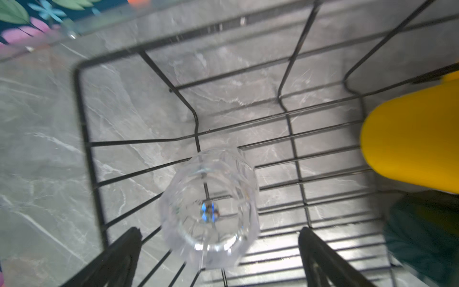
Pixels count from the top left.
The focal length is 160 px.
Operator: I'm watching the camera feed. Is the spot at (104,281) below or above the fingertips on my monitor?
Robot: below
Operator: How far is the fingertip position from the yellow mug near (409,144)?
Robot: 6.1 inches
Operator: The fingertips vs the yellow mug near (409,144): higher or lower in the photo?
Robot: lower
